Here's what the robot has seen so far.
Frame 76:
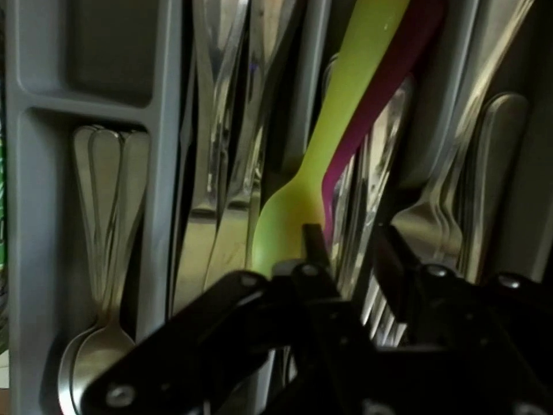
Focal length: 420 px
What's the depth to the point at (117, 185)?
23.0 centimetres.
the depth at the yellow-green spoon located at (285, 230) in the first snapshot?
21.4 centimetres.
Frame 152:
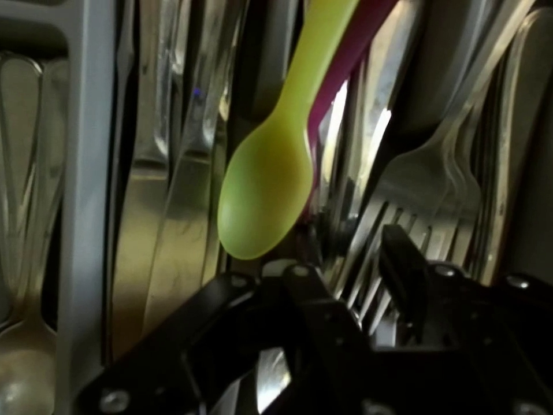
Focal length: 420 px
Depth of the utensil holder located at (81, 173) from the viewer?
15.0 centimetres.
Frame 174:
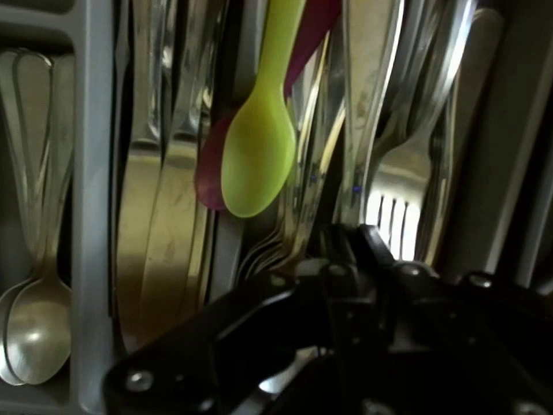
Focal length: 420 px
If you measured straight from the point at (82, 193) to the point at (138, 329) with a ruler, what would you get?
8.5 centimetres.
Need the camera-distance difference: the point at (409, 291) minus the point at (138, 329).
-11.2 centimetres.
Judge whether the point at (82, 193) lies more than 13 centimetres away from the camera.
Yes.
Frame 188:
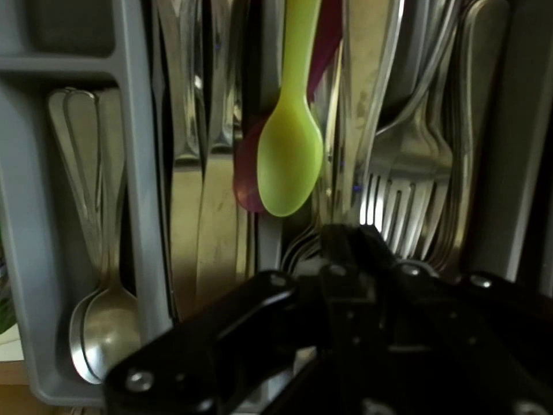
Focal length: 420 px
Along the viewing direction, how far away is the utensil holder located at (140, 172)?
20.3 centimetres.
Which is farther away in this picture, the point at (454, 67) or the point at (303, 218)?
The point at (303, 218).
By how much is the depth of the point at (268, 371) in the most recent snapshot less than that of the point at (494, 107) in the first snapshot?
8.9 centimetres.
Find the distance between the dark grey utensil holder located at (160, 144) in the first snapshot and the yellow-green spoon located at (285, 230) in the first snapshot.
7.3 centimetres.
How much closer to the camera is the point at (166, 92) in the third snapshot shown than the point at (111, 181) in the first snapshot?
3.8 centimetres.
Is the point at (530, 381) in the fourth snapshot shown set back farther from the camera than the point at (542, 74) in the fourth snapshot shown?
No.
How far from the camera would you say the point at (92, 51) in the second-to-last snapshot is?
16.8 centimetres.
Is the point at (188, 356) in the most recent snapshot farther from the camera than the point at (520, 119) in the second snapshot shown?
No.
